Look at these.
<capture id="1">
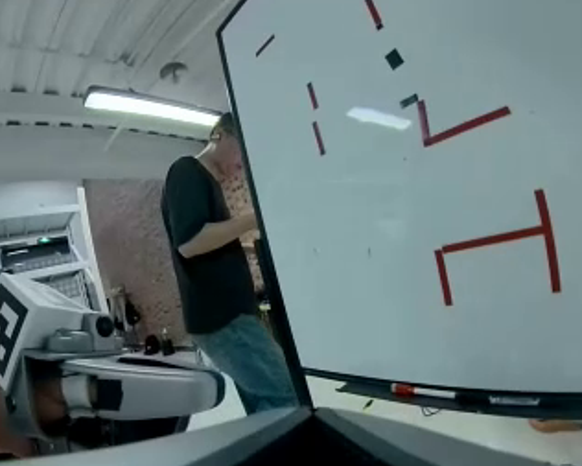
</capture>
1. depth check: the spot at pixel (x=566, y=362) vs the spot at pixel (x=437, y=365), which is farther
the spot at pixel (x=437, y=365)
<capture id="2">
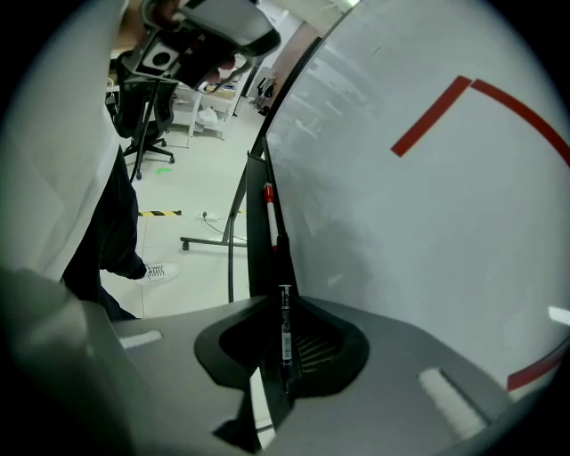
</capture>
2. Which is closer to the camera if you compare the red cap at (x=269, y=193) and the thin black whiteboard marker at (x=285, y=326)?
The thin black whiteboard marker is the nearer one.
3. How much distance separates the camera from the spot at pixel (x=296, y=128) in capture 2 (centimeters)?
I'd say 18.6cm.
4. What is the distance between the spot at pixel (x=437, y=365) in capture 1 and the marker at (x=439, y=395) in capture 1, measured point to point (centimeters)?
Straight line: 4.7cm.
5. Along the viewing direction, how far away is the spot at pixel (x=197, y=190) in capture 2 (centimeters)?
The depth is 101.6cm.
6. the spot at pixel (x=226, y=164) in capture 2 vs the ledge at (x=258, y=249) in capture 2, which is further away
I'd go with the spot at pixel (x=226, y=164) in capture 2.
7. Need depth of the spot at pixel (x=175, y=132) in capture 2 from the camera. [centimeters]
Maybe 117.3cm.
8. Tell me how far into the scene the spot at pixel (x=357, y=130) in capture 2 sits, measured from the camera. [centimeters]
Approximately 9.0cm.
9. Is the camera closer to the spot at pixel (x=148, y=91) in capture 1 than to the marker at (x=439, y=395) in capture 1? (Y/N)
N.
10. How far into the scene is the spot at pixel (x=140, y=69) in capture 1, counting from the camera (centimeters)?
Roughly 203.5cm from the viewpoint.
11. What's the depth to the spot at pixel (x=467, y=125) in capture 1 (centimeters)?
Looks like 30.3cm.
